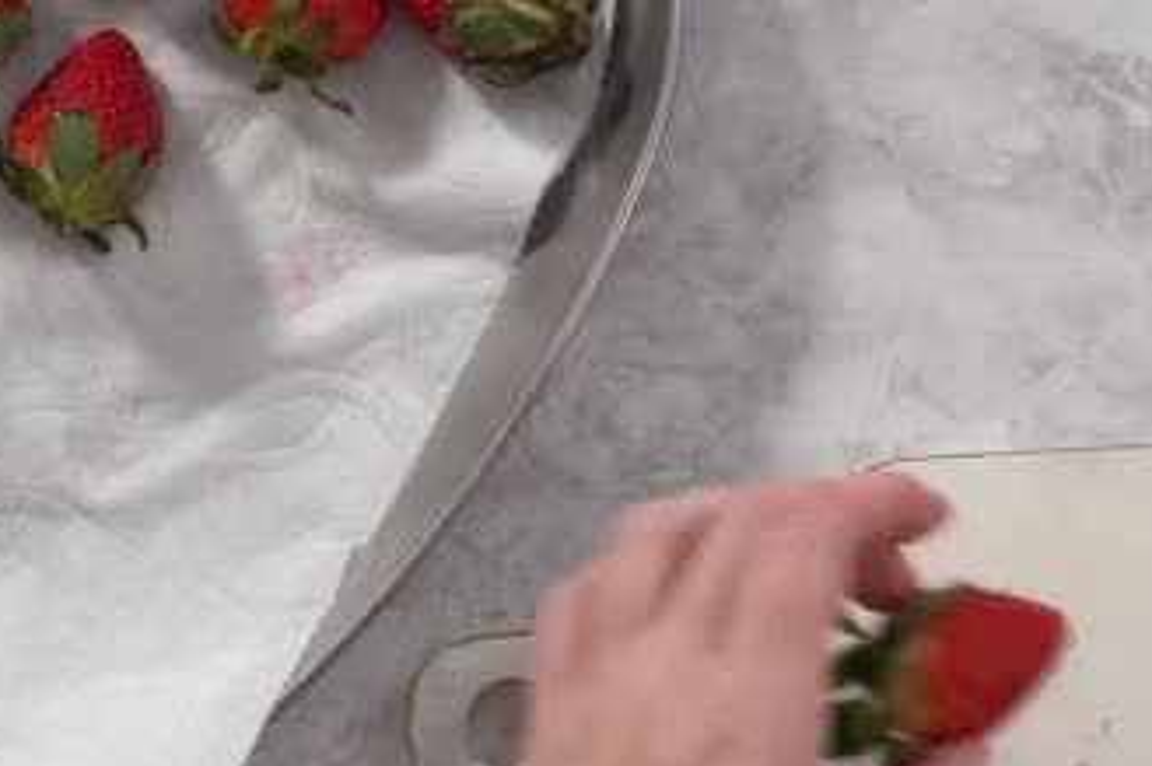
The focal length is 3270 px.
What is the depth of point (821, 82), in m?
0.921
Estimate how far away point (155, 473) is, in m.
0.879
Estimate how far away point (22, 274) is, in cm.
87.9
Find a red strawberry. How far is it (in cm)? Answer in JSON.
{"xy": [943, 673], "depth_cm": 78.9}
